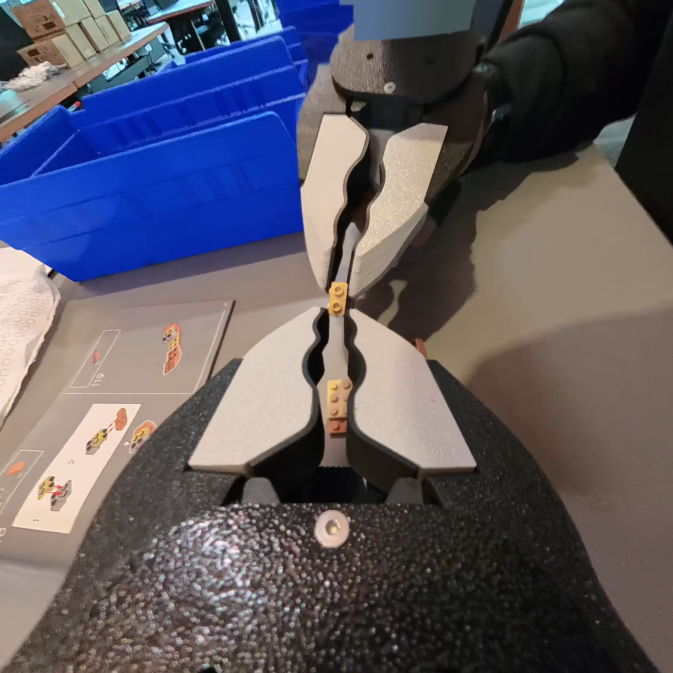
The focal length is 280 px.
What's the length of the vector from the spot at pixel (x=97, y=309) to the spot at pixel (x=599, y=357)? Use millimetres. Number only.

402

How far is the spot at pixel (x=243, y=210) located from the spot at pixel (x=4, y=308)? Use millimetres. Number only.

245

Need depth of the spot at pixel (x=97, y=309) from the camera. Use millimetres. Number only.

275

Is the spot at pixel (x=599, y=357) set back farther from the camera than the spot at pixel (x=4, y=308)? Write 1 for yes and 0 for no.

0

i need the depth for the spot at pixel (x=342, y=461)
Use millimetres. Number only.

159

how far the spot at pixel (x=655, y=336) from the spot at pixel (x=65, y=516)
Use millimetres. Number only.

354

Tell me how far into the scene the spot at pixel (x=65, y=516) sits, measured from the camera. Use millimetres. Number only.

161

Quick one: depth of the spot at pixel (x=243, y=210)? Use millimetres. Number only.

252

